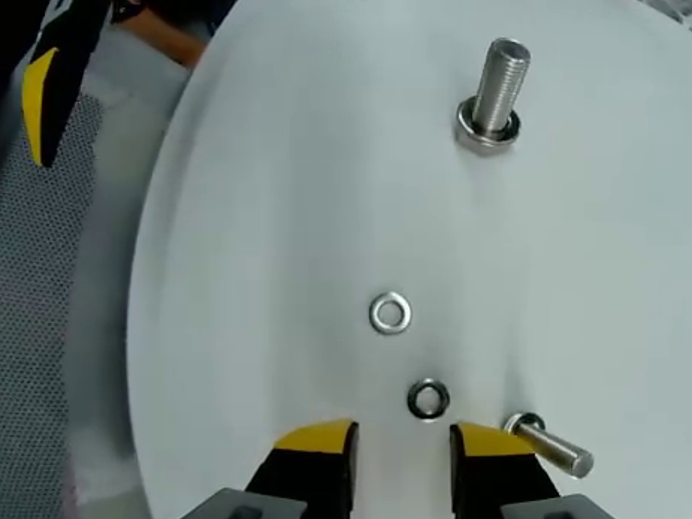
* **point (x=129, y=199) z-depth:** 7.8 in
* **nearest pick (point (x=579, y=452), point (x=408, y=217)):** point (x=579, y=452)
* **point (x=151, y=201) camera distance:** 7.6 in
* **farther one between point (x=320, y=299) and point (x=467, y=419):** point (x=320, y=299)
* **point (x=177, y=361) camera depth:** 6.1 in
